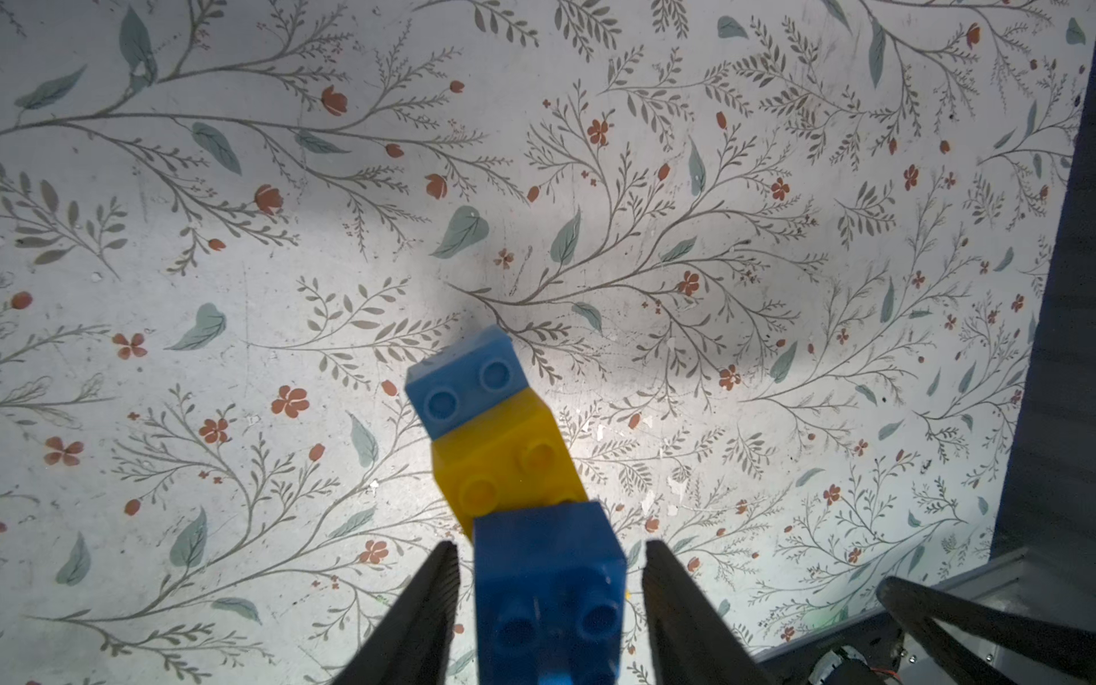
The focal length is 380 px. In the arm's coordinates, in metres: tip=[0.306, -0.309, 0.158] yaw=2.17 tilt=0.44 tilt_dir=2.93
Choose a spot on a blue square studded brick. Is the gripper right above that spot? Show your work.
Blue square studded brick: at (466, 379)
Where the gripper would land: (546, 559)
Offset right in the image ≈ -0.015 m
Offset up in the image ≈ 0.039 m
Image right, in the arm's axes = (cos(yaw), sin(yaw)) = (cos(2.17), sin(2.17)) = (-0.564, 0.826)
Image up, in the arm's axes = (-sin(yaw), cos(yaw)) = (-0.826, -0.564)
Move = offset right * image right + offset up * image up = -0.015 * (-0.564, 0.826) + 0.039 * (-0.826, -0.564) = (-0.024, -0.034) m
Goal = tip + move = (0.306, -0.309) + (-0.024, -0.034) = (0.282, -0.343) m
Length of the move = sqrt((-0.024)^2 + (-0.034)^2) = 0.042 m
Lined up (within 0.02 m)? 0.042 >= 0.02, so no
